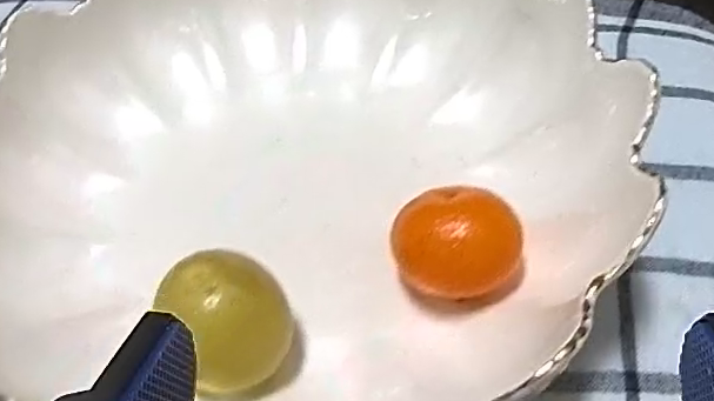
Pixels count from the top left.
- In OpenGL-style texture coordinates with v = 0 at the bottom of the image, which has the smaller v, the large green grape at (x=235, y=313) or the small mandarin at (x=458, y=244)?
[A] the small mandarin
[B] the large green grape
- [B]
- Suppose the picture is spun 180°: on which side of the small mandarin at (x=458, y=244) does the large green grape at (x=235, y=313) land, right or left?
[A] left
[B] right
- [B]
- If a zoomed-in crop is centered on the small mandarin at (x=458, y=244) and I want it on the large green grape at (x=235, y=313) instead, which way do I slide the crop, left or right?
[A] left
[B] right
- [A]
